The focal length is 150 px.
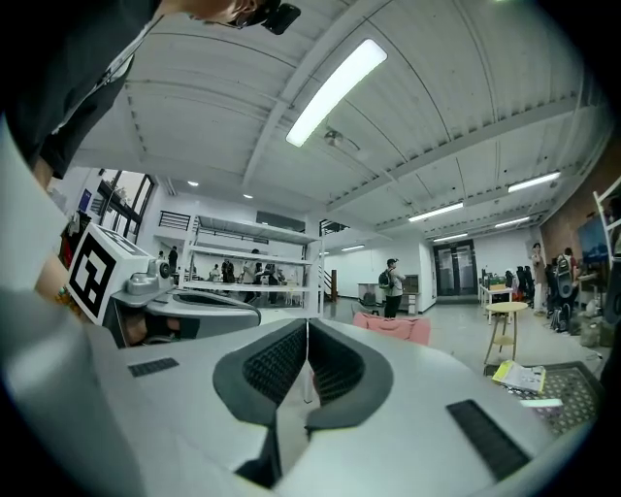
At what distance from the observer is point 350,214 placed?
397.1cm

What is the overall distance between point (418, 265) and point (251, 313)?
18.660ft

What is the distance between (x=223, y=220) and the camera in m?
1.819

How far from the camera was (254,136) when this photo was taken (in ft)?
5.457

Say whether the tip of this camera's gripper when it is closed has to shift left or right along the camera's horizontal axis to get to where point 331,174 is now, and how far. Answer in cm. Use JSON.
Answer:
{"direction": "right", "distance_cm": 38.5}

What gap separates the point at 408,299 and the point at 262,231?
491.4 centimetres

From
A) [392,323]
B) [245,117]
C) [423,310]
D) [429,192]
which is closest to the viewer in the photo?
[392,323]

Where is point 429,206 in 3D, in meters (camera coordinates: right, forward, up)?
(3.051, 3.073, 1.022)

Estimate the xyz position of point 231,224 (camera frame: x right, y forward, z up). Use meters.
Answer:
(-1.138, 1.954, 0.310)

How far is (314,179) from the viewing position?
2.616 m

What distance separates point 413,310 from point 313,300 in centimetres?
355.1

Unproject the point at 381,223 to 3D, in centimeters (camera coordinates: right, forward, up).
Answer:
(234.4, 448.3, 73.4)

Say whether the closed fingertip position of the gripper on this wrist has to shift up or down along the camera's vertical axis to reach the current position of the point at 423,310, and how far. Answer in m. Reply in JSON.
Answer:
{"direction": "down", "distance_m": 2.114}

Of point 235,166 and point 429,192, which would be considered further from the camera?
point 429,192

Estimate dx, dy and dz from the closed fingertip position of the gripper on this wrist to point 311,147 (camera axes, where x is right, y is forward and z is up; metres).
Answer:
(0.032, 1.771, 1.484)

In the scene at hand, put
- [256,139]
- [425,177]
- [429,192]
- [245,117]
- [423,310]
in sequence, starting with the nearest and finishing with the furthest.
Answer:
1. [245,117]
2. [256,139]
3. [425,177]
4. [429,192]
5. [423,310]

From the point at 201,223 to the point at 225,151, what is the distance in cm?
119.1

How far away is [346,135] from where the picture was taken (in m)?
1.639

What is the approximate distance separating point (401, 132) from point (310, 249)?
8.189 ft

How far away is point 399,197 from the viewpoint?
9.630 feet

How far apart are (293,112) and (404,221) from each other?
3.965 metres

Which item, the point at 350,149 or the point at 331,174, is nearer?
the point at 350,149

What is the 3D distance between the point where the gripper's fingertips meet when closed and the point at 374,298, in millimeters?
5475

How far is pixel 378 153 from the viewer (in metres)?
1.876

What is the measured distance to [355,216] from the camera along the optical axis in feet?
13.466

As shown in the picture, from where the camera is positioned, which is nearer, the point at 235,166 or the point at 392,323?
the point at 392,323

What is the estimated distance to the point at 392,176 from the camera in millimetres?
2123
